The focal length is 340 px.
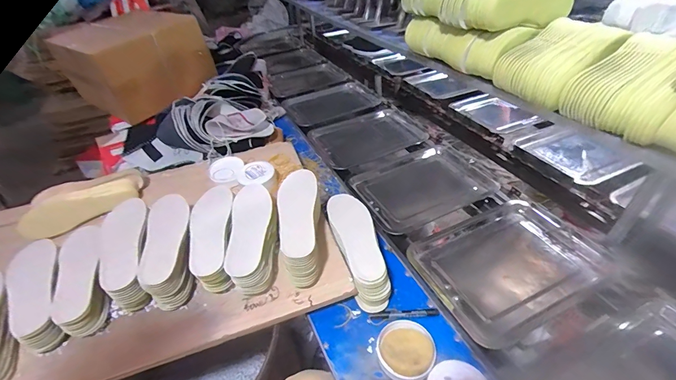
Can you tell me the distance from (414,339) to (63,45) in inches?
98.06

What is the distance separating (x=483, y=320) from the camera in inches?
25.46

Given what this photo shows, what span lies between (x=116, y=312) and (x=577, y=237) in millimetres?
1002

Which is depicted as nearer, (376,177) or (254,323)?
(254,323)

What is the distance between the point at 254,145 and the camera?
3.745ft

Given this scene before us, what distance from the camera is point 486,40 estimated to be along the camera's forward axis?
0.62 metres

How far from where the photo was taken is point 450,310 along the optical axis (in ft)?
2.19

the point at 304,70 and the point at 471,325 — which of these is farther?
the point at 304,70

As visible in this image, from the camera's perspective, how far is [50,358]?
0.65m

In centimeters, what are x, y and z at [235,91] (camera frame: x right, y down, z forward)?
(-39.7, -38.2, 133.5)

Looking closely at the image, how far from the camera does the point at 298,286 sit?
699 millimetres

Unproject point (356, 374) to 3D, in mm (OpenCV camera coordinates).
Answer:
(34, 336, 626)

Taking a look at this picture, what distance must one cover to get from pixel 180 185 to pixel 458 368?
90.7 cm

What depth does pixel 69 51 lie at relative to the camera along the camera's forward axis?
81.70 inches

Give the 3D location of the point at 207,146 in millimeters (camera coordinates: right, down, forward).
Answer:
(-416, -139, 1092)

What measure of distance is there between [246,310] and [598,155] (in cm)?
108.3

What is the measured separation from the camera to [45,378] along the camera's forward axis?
2.045 feet

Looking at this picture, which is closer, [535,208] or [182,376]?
[535,208]

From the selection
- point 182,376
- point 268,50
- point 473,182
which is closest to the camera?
point 473,182

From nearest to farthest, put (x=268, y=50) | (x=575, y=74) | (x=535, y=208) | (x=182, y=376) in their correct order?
(x=575, y=74) < (x=535, y=208) < (x=182, y=376) < (x=268, y=50)

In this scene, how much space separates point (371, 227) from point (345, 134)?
589 millimetres

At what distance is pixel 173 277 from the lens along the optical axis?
661 mm

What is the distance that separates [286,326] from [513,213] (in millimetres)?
900
